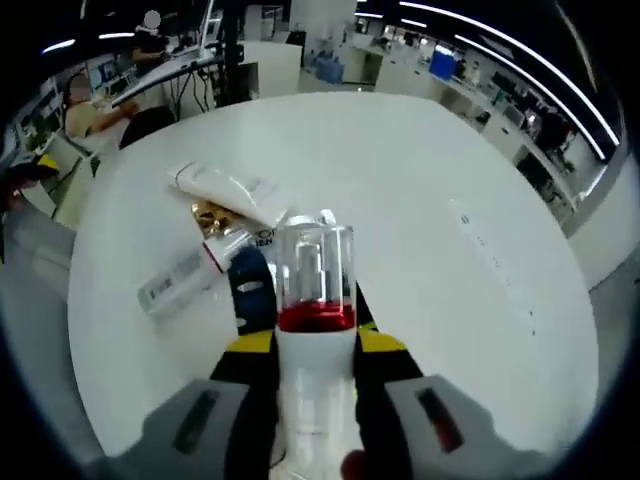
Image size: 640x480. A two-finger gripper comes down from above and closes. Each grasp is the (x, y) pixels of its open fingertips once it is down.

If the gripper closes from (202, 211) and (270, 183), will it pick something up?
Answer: Yes

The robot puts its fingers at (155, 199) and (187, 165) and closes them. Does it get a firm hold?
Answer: No

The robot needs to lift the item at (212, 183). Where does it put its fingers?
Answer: [[183, 210], [225, 168]]

